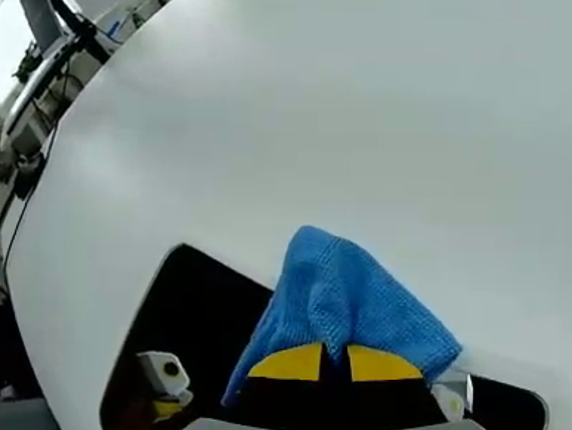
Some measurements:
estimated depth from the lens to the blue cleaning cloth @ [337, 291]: 11 centimeters.
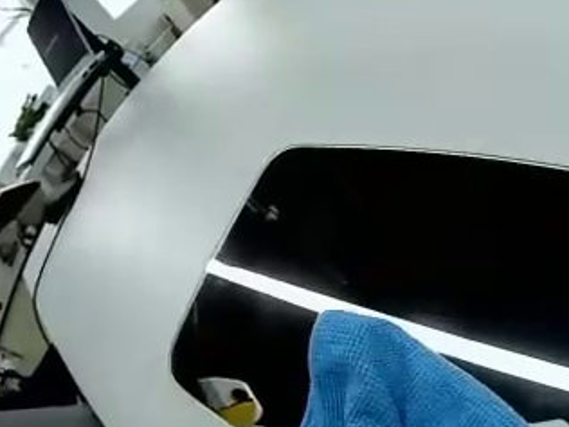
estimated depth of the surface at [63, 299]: 38 centimeters.
